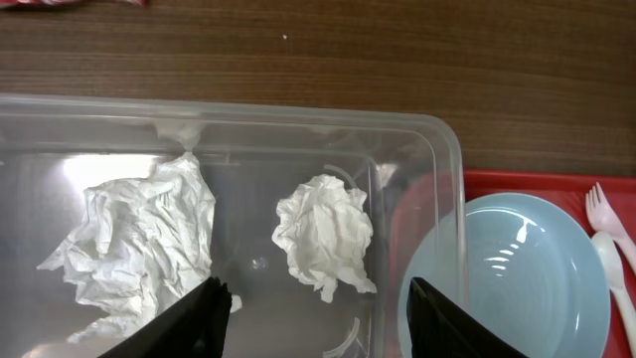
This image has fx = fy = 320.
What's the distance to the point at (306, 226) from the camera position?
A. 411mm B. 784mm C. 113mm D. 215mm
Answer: D. 215mm
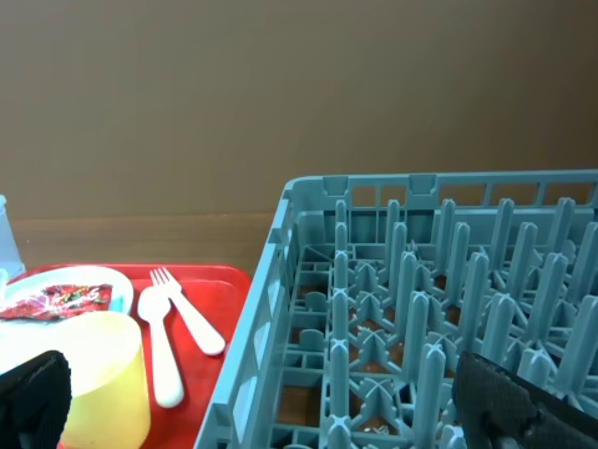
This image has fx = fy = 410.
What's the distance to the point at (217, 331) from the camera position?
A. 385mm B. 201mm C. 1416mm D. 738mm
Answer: A. 385mm
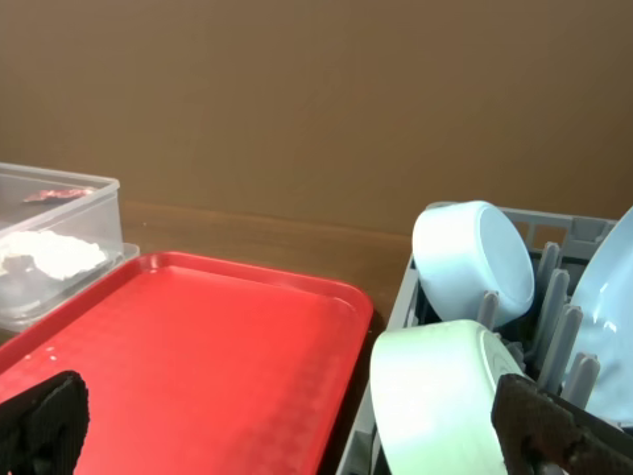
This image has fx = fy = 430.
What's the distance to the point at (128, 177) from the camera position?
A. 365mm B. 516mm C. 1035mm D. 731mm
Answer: D. 731mm
